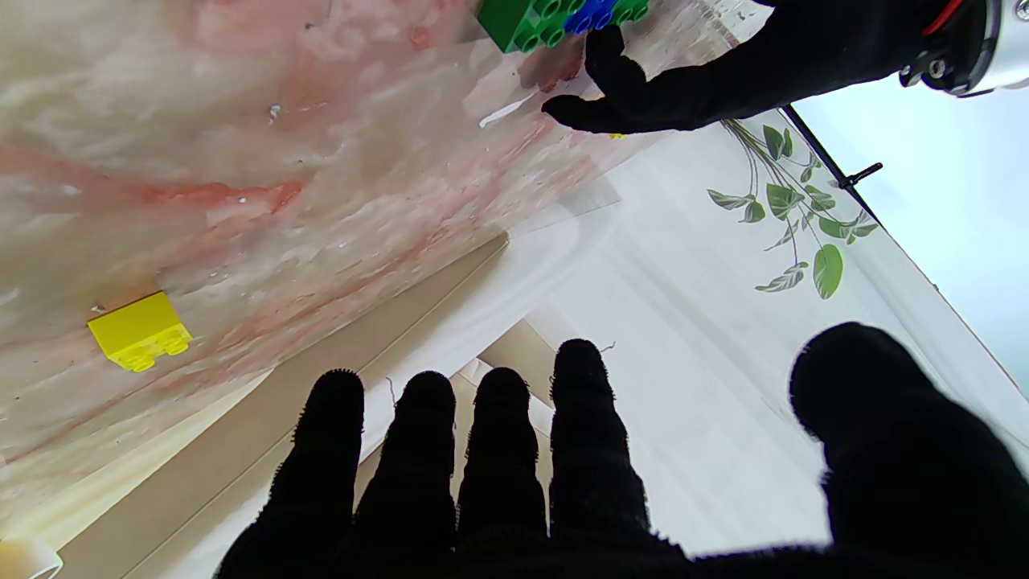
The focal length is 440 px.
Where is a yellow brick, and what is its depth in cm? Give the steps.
Location: (141, 330)
Endpoints: (126, 304), (155, 363)
Size in the image = √((155 − 126)² + (363 − 304)²) = 66 px
True size ≈ 3.3 cm
Depth = focal length × true size ÷ size in the image = 440 × 3.3 ÷ 66 = 22.0 cm
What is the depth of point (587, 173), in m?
0.624
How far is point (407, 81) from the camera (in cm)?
18.7
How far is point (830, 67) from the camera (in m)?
0.216
